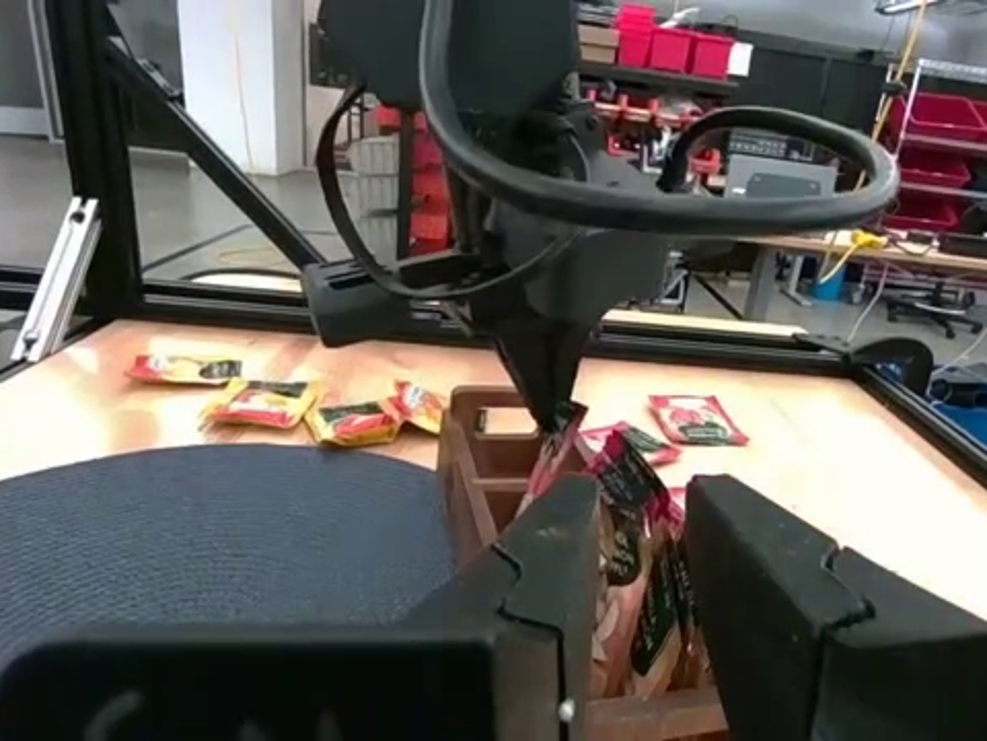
Query: Please report the distance between the fingertips and the red tea sachet at pixel (693,422).
(A) 436 mm
(B) 207 mm
Result: A
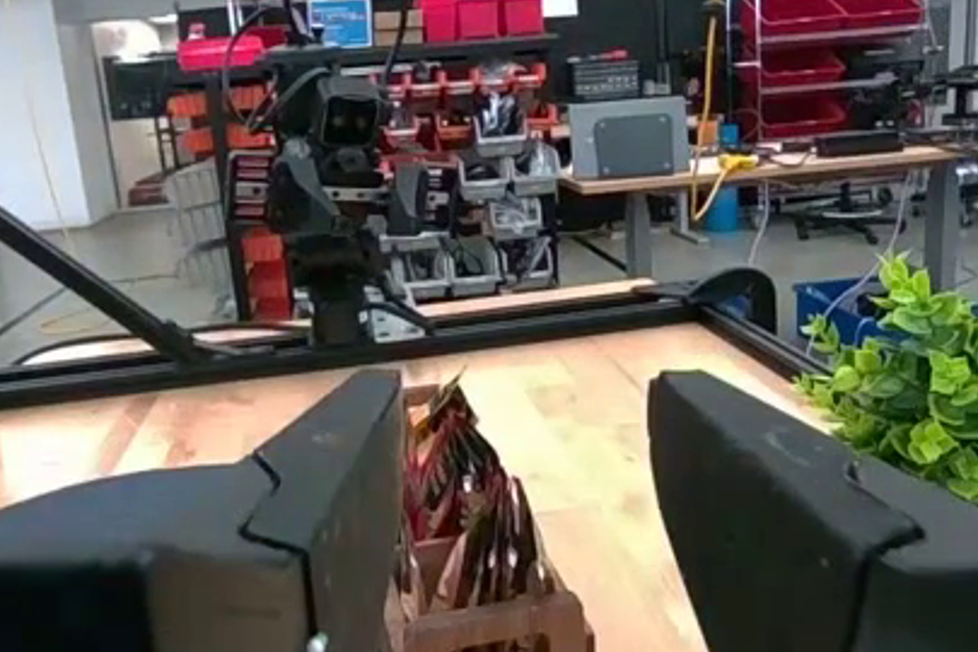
Query: Please report the distance between the fingertips and the plant.
(A) 587 mm
(B) 273 mm
Result: B
